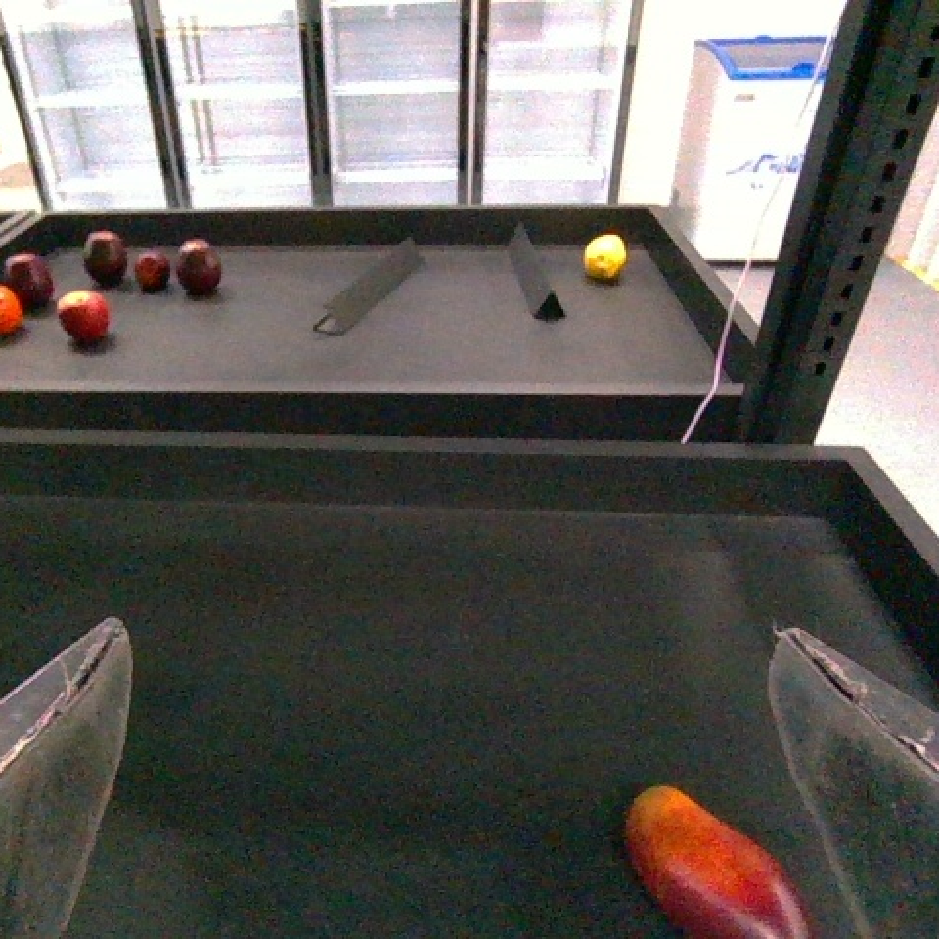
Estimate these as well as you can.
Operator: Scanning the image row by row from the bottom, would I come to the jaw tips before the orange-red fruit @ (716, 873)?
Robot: No
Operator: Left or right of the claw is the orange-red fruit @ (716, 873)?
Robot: Right
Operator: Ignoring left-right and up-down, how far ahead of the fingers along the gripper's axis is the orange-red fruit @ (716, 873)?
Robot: ~0.187 meters
